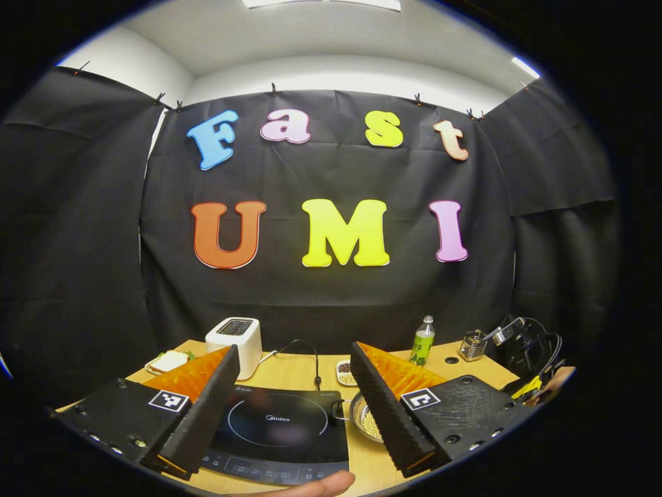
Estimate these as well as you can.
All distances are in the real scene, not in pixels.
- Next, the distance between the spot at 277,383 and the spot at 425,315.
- around 630 mm
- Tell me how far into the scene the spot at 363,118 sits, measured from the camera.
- around 886 mm
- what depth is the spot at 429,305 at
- around 819 mm
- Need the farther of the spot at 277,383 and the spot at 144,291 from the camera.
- the spot at 144,291
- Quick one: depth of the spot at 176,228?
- around 740 mm
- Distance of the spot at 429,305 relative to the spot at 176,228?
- around 1104 mm
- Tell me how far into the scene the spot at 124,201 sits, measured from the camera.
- around 586 mm
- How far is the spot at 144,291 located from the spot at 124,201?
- around 451 mm
